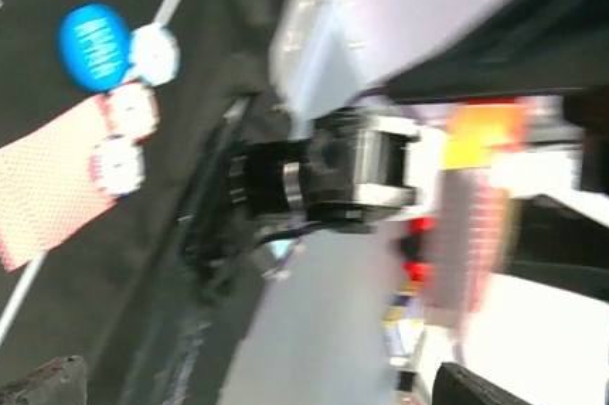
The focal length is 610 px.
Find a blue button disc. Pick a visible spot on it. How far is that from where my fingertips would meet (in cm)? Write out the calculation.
Where the fingertips would meet: at (255, 367), depth ≈ 14.9 cm
Blue button disc: at (94, 34), depth ≈ 38.2 cm
Ahead = object depth − fingertip depth = 38.2 − 14.9 = 23.3 cm
Right of the fingertips ≈ -10.5 cm
Down from the fingertips ≈ -18.1 cm
Distance = √(ahead² + right² + down²) = √(23.3² + (-10.5)² + (-18.1)²) = 31.3 cm
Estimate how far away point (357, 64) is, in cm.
71.4
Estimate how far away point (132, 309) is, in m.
0.429
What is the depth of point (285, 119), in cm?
57.9
